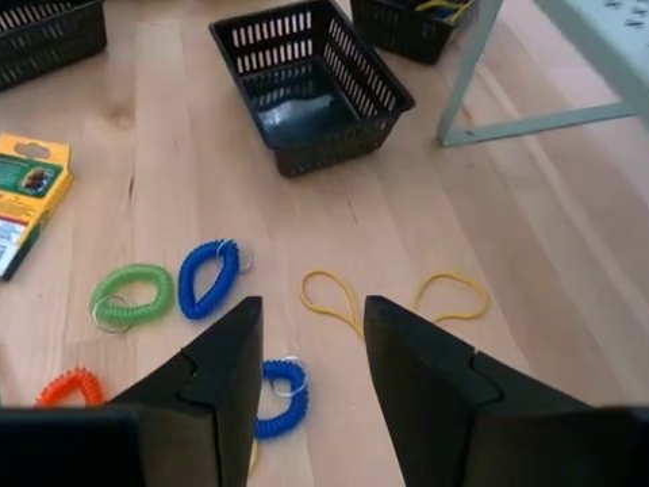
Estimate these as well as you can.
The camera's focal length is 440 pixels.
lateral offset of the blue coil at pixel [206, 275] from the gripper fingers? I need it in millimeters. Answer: 60 millimeters left, more or less.
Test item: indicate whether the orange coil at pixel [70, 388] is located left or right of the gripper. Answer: For the orange coil at pixel [70, 388], it's left.
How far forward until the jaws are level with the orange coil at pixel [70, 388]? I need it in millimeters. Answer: The orange coil at pixel [70, 388]: 116 millimeters.
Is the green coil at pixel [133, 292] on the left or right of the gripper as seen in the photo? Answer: That's left.
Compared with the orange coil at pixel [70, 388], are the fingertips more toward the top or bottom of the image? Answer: The fingertips are nearer the top of the image than the orange coil at pixel [70, 388].
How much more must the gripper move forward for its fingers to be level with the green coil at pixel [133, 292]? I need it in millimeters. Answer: Estimated 169 millimeters.
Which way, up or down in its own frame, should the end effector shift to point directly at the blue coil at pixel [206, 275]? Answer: You'd move down.
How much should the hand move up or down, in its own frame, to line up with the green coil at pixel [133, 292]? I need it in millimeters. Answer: Move the gripper 82 millimeters down.
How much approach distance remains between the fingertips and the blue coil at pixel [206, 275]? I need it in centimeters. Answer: 17.9 centimeters ahead.
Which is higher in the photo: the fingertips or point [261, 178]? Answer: Point [261, 178] is higher in the photo.
